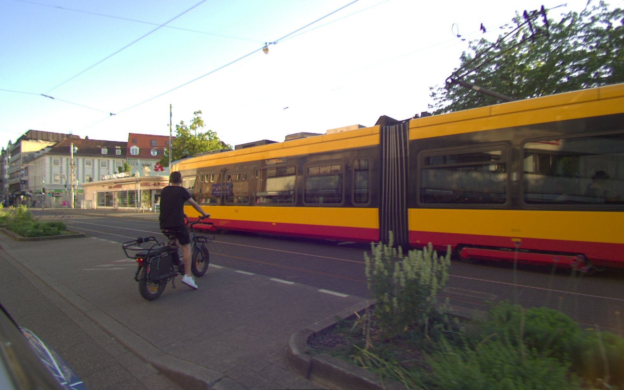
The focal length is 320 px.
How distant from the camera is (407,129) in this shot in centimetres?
781

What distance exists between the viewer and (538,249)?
597 cm

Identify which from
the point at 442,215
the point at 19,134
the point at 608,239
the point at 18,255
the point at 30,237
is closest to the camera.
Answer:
the point at 608,239

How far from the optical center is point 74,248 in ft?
30.7

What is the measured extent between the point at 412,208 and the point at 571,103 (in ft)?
11.5

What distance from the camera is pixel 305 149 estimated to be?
9.85 m

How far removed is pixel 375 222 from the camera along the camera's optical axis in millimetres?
8195

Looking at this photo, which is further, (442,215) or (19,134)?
(19,134)

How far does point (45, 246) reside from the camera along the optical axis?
983 cm

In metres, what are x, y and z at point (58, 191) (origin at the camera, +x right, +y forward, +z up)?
(-53.83, 70.13, 0.40)

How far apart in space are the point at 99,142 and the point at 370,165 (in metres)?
86.9

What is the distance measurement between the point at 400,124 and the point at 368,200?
1999 millimetres

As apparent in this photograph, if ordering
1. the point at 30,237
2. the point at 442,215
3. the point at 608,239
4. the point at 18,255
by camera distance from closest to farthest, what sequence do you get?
1. the point at 608,239
2. the point at 442,215
3. the point at 18,255
4. the point at 30,237

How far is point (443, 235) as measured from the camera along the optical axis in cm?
709

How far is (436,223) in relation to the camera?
721 centimetres

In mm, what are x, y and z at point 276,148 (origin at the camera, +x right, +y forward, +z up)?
(-1013, 10711, 1462)

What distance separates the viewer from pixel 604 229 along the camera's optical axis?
5.38 meters

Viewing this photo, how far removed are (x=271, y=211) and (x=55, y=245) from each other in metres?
6.82

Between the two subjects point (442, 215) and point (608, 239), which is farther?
point (442, 215)

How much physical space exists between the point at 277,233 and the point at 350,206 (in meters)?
3.05

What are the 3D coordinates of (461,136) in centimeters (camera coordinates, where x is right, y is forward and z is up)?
(326, 686, 118)

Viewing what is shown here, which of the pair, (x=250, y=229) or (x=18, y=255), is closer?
(x=18, y=255)

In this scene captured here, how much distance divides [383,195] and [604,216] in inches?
165
